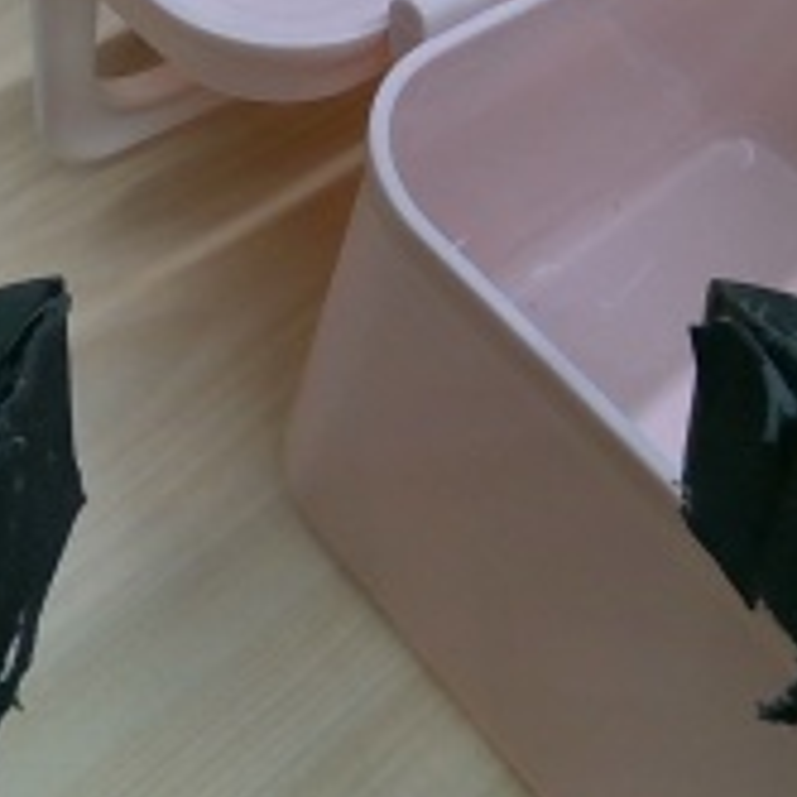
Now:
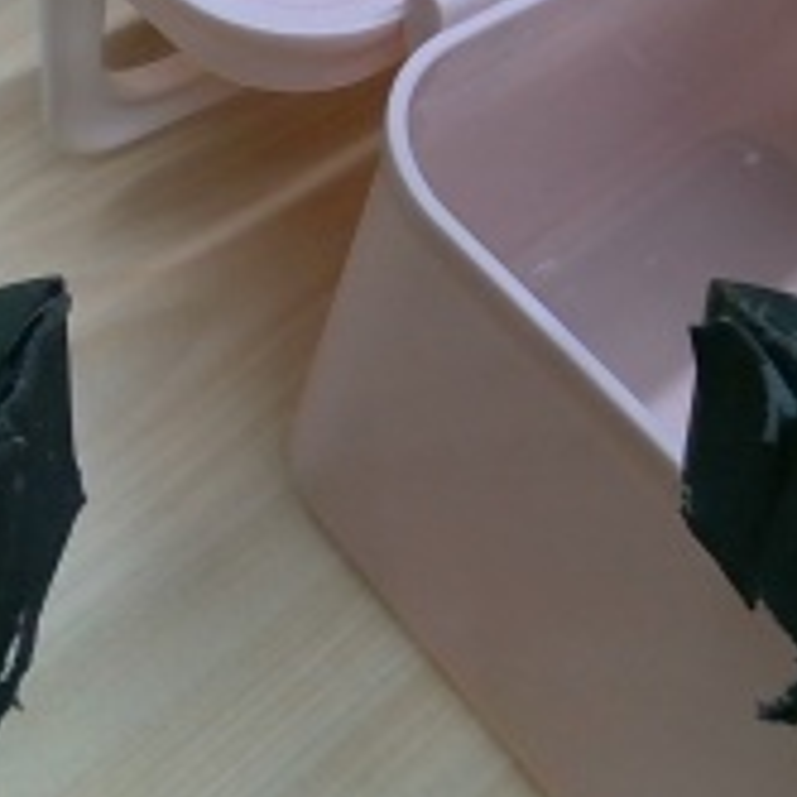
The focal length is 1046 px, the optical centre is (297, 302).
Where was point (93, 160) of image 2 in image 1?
[88, 168]
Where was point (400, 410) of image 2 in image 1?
[389, 418]
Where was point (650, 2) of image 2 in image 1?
[638, 8]
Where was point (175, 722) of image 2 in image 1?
[169, 728]
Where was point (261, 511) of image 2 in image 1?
[256, 517]
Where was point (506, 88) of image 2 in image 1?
[493, 96]
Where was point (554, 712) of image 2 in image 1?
[546, 718]
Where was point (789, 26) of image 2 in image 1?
[783, 29]
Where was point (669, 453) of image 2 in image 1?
[652, 462]
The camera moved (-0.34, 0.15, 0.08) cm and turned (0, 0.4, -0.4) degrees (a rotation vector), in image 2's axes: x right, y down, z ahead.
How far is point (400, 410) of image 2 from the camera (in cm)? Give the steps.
Same point in image 1: (389, 418)
Lens distortion: small
With the camera's turn undone = (389, 418) rotated by (0, -0.4, 0.4) degrees = (381, 419)
Parallax in x = 381 - 400 = -19 px
Pixels from centre = 381 - 297 = 84 px
Depth = (focal length * move right - pixels from centre * move ahead) / parallax = (1046 * (-0.34) - 84 * 0.08) / (-19) = (-355.64 - 6.72) / (-19) = -362.36 / (-19) = 19.1 cm
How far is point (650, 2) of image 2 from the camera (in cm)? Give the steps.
Same point in image 1: (638, 8)
Lens distortion: small
With the camera's turn undone = (638, 8) rotated by (0, -0.4, 0.4) degrees = (632, 11)
Parallax in x = 632 - 650 = -18 px
Pixels from centre = 632 - 297 = 335 px
Depth = (focal length * move right - pixels from centre * move ahead) / parallax = (1046 * (-0.34) - 335 * 0.08) / (-18) = (-355.64 - 26.8) / (-18) = -382.44 / (-18) = 21.2 cm
